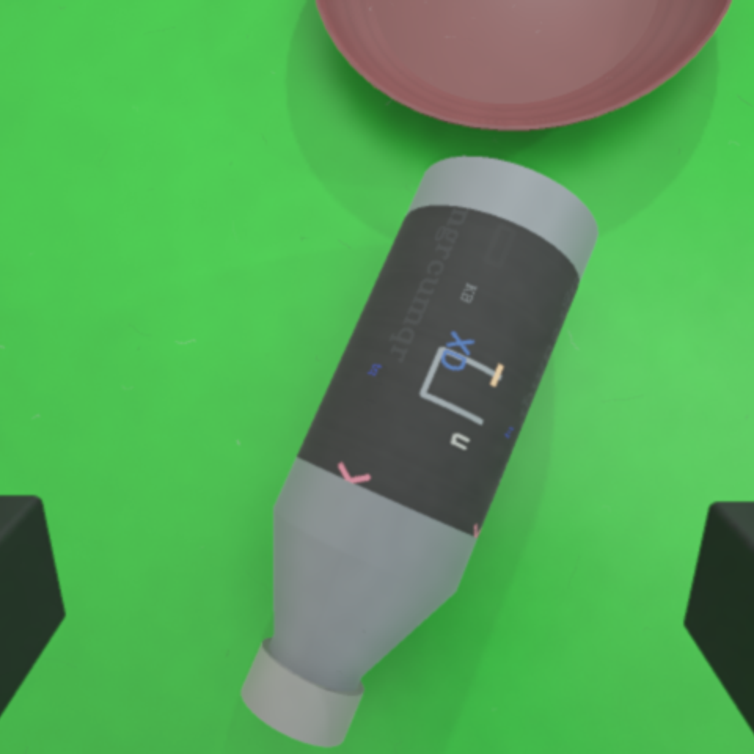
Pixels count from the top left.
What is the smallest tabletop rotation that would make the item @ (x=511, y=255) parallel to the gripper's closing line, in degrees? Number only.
66
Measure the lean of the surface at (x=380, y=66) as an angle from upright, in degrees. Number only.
55
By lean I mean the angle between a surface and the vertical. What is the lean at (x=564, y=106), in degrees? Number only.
57
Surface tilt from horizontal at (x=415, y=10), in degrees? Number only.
0
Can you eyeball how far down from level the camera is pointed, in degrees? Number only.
77
